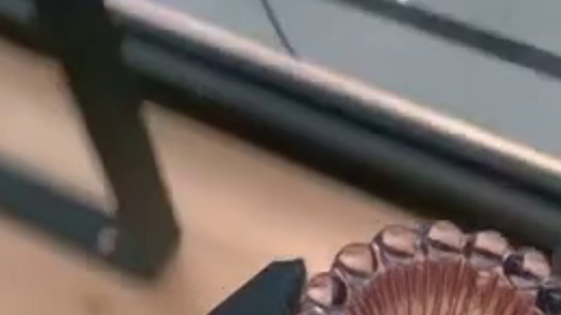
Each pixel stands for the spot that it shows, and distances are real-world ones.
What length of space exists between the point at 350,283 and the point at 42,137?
0.161 meters

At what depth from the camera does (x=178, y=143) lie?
0.711ft

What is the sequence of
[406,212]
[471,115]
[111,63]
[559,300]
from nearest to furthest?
[559,300]
[111,63]
[406,212]
[471,115]

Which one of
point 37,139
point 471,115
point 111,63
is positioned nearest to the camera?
point 111,63

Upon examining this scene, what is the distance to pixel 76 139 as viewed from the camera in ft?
0.721

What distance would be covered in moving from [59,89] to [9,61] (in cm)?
2.4

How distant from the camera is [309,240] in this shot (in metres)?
0.194

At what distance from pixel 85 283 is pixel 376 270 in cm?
12.3

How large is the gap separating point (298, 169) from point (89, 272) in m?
0.064

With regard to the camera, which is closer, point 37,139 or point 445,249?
point 445,249

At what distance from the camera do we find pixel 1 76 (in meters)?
0.239

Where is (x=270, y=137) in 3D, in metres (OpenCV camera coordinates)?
(-0.002, -0.006, 0.212)

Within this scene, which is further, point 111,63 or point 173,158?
point 173,158

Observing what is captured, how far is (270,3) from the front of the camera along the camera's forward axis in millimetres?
1582

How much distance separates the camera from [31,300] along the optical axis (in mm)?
186

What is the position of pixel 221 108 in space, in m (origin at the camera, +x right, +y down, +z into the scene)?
(-0.017, -0.014, 0.214)

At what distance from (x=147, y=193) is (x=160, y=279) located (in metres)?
0.036

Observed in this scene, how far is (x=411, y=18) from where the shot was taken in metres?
1.535

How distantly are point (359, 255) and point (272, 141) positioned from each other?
0.419ft

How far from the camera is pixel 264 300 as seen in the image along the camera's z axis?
8.5 centimetres

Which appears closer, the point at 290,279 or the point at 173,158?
the point at 290,279

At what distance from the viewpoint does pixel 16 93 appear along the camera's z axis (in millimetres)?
233

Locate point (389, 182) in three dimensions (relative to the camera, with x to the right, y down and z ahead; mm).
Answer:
(32, 7, 199)
